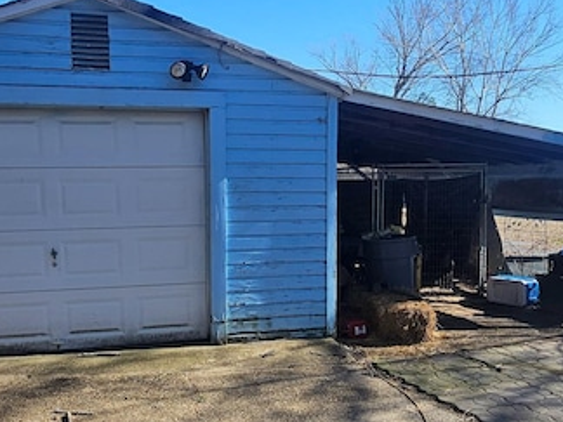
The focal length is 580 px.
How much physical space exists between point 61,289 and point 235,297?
1683 millimetres

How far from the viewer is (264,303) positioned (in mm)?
5873

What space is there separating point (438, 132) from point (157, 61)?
3770 millimetres

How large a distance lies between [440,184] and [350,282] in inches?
131

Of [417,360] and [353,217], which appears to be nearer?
[417,360]

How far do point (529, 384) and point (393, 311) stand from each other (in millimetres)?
1900

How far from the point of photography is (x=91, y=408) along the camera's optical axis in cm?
397

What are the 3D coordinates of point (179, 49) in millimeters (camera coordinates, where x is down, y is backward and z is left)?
(-1519, -5575, 974)

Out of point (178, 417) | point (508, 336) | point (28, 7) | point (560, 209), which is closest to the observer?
point (178, 417)

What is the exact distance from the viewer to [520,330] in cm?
693

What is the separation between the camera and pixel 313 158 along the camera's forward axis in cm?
598

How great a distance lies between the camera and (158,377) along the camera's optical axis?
4.68m

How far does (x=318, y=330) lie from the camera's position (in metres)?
6.07

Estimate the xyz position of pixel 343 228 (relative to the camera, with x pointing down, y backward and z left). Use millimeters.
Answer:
(299, -9434, -983)

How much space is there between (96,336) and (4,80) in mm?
2495

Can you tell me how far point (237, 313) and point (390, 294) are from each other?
2.25m

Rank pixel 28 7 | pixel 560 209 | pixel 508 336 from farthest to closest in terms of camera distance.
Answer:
pixel 560 209 → pixel 508 336 → pixel 28 7

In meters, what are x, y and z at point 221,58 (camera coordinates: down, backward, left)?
(-1.46, -5.69, 0.59)

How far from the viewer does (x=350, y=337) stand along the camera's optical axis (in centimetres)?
660

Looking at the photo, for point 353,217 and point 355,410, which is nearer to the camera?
point 355,410

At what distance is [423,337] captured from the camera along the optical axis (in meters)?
6.30

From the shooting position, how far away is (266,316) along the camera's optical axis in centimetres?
588

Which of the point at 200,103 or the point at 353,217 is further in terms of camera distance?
the point at 353,217
